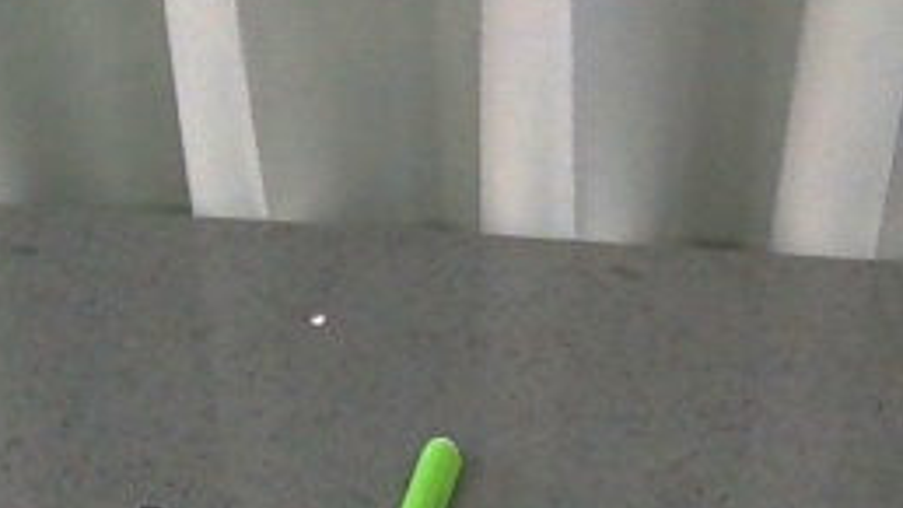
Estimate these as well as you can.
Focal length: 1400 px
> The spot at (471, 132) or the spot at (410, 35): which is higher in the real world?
the spot at (410, 35)
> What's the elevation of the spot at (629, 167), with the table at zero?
around 4 centimeters
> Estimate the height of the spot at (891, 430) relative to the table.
around 0 centimeters
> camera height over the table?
around 34 centimeters
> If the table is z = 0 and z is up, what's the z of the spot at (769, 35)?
around 10 centimeters
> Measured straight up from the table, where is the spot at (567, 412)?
around 0 centimeters
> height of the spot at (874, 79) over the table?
around 10 centimeters
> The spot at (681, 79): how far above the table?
around 8 centimeters
